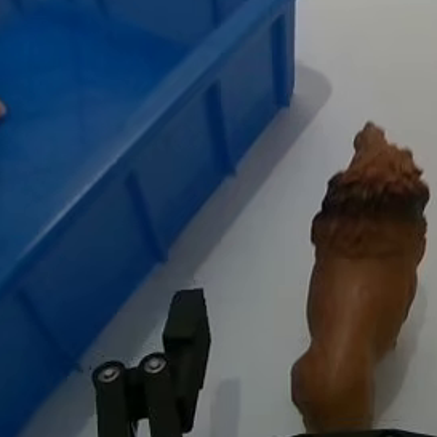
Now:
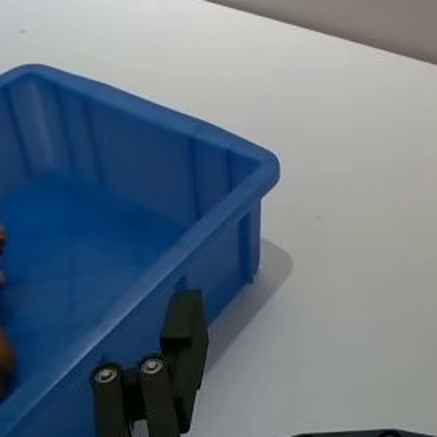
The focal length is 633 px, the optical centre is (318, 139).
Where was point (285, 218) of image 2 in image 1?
[316, 40]
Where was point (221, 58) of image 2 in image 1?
out of view
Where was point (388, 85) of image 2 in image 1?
out of view
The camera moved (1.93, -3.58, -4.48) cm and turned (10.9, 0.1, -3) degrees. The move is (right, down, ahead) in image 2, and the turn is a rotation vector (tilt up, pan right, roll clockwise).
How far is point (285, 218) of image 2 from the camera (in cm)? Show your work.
Same point in image 1: (316, 40)
Lens distortion: small
Corrected for the turn = (316, 40) rotated by (-10.9, -0.1, 3) degrees = (317, 161)
Shift in y = 161 − 218 = -57 px
Pixels from centre = 161 − 139 = 22 px
Depth = (focal length × move down − pixels from centre × move ahead) ÷ shift = (633 × (-3.58) − 22 × (-4.48)) ÷ (-57) = (-2266.14 − (-98.56)) ÷ (-57) = -2167.58 ÷ (-57) = 38.0 cm
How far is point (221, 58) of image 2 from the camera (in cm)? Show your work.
Same point in image 1: out of view, so can't triangulate
Estimated depth ≈ 53.3 cm
